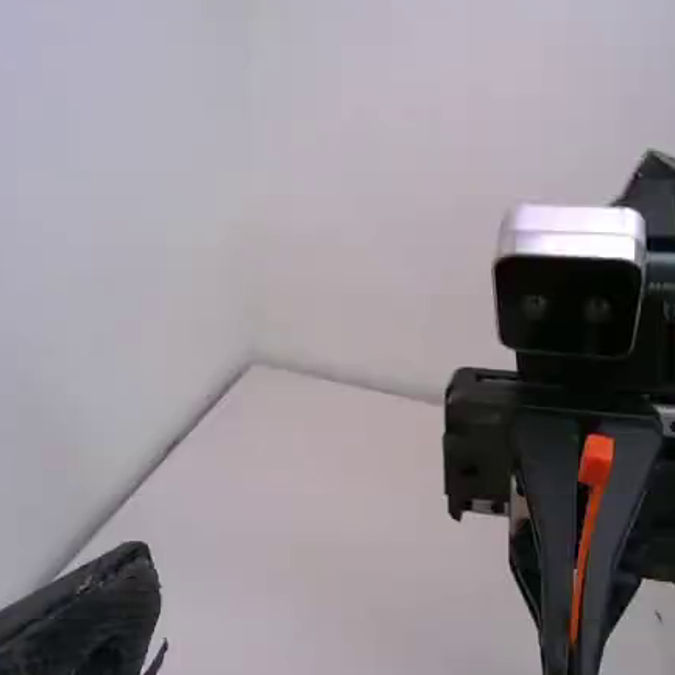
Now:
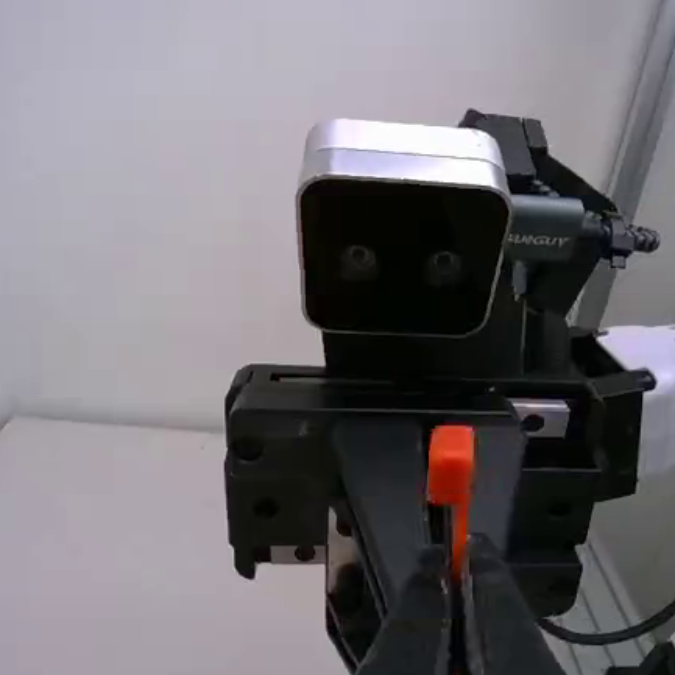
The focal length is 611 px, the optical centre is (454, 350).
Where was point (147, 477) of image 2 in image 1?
[352, 428]
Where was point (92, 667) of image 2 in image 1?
[302, 577]
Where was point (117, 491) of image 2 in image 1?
[329, 436]
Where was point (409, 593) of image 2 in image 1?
on the gripper
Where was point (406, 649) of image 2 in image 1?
on the gripper
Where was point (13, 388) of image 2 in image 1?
[257, 338]
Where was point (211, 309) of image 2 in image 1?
[419, 286]
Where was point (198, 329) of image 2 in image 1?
[407, 303]
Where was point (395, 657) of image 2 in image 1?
on the gripper
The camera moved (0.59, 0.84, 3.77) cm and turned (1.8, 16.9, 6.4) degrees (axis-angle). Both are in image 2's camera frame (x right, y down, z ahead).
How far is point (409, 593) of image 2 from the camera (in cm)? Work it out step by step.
Match in image 1: it moves with the camera, so can't triangulate
Estimated depth ≈ 7.3 cm
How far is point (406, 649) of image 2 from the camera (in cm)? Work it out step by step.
Match in image 1: it moves with the camera, so can't triangulate
Estimated depth ≈ 6.2 cm
